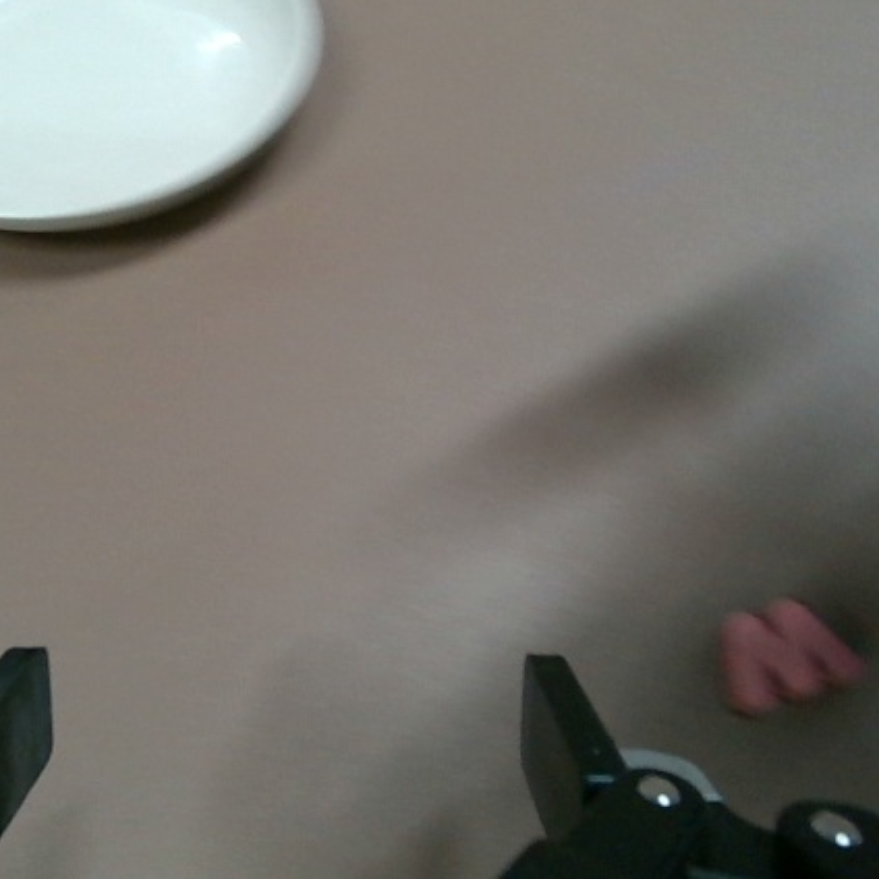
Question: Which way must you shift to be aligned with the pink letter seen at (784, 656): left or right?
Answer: To center on the pink letter seen at (784, 656), the arm must translate right.

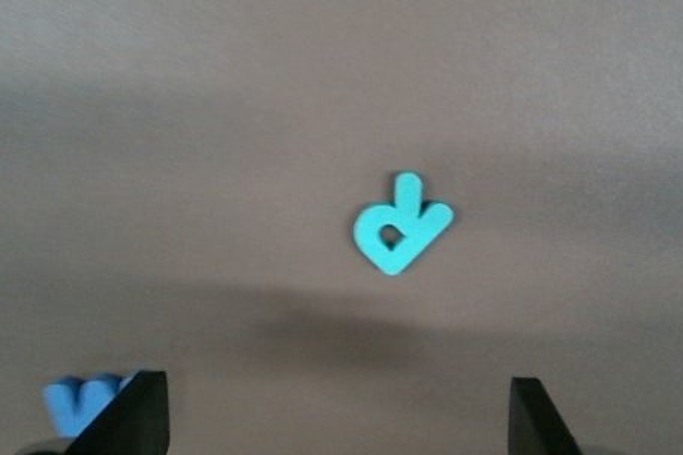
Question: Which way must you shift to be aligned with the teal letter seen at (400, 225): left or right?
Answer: To center on the teal letter seen at (400, 225), the arm must translate right.

